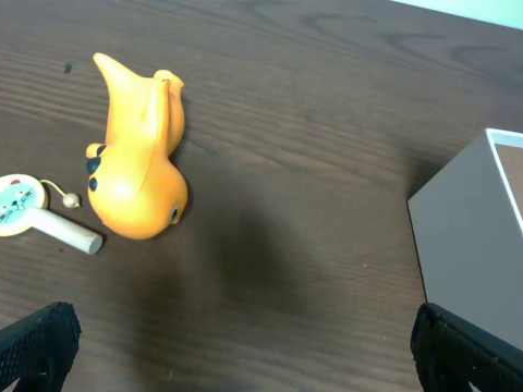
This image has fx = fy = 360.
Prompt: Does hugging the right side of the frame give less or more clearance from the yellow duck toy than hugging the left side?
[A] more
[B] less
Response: A

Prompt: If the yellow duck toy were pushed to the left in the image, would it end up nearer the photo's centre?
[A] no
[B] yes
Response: A

